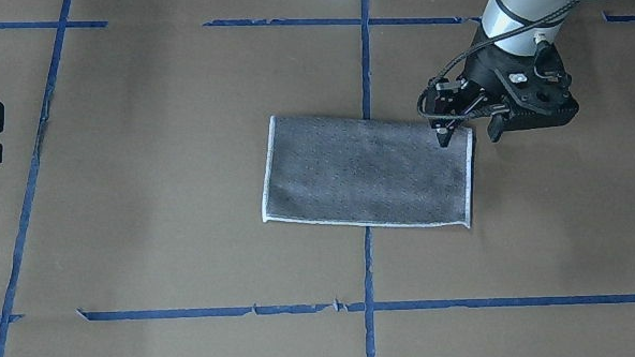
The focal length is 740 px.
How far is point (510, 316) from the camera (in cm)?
83.8
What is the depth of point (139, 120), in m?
0.921
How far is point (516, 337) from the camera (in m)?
0.824
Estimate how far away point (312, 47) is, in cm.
97.3
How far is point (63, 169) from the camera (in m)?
0.884
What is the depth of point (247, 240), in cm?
85.9
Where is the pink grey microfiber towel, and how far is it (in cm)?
(319, 169), 89.6 cm
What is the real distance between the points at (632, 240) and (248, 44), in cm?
54.8
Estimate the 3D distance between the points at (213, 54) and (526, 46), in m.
0.448
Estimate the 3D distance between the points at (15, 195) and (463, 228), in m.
0.527
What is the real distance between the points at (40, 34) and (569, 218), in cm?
72.0
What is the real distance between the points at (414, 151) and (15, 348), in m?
0.496
